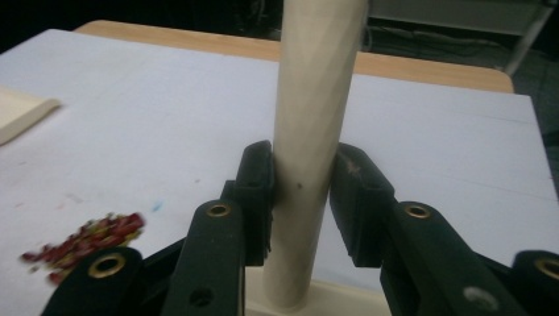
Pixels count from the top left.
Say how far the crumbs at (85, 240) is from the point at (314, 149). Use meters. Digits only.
0.24

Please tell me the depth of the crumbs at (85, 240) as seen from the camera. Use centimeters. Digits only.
24

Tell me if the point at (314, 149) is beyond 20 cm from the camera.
no

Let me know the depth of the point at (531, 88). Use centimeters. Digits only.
136

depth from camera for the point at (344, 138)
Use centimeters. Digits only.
31

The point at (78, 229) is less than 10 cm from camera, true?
no

